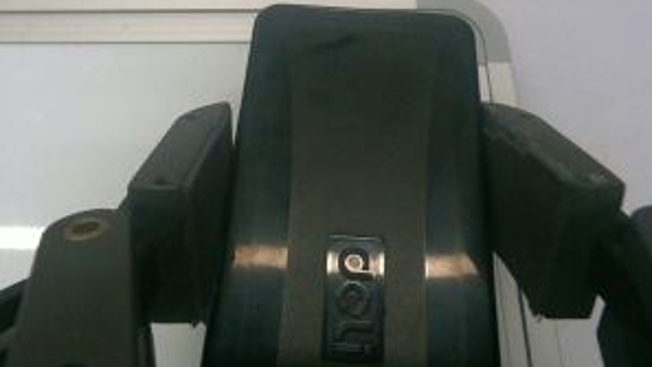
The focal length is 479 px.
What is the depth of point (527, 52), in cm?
15.2
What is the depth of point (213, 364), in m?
0.075
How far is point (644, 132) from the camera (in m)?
0.140
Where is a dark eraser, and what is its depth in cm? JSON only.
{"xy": [361, 245], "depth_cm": 8.2}
